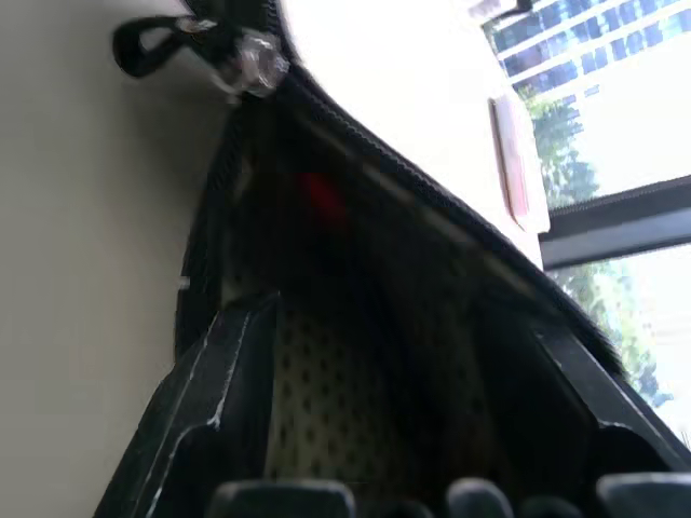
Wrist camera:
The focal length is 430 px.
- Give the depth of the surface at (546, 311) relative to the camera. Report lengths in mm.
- 81 mm, roughly.
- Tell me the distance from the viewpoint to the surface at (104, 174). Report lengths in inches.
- The camera is 4.6 in from the surface at (104, 174).
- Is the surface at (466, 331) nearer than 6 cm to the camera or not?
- no
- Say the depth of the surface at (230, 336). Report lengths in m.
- 0.072 m from the camera.
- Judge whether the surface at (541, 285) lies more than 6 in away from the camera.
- no
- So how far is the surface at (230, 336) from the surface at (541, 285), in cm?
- Looks like 6.0 cm.
